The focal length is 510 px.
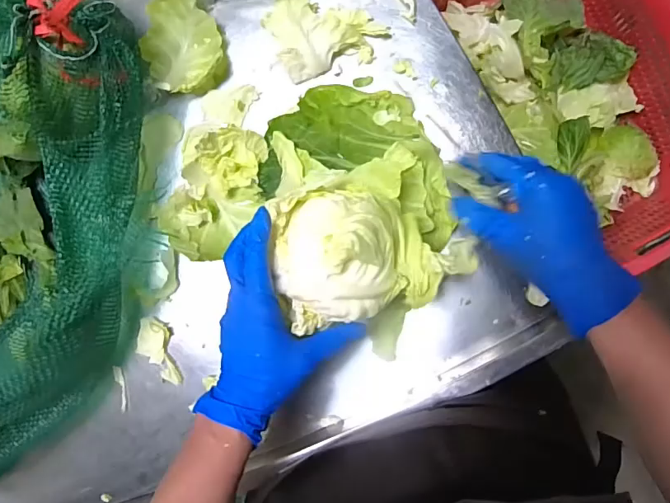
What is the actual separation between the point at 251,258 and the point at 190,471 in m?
0.18

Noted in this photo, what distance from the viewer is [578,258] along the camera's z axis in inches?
12.64

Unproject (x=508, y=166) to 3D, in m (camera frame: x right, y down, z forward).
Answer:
(0.129, -0.062, 0.359)

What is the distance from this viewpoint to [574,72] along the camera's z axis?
84.0 centimetres

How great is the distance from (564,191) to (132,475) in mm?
548

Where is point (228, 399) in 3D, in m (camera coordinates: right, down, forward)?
(-0.085, 0.117, 0.387)

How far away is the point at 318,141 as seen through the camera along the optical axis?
48.0 centimetres

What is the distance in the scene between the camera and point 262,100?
51.2cm

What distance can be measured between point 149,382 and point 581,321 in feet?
1.45

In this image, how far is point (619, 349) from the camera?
0.994 ft

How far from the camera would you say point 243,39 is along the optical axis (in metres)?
0.52

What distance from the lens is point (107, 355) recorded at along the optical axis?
1.664 feet

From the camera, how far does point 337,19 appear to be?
47.7 centimetres

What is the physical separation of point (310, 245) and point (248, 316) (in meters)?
0.07

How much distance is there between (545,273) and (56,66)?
1.483 ft

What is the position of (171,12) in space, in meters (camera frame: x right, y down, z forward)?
(-0.187, -0.260, 0.500)

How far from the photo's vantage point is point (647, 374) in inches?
11.13
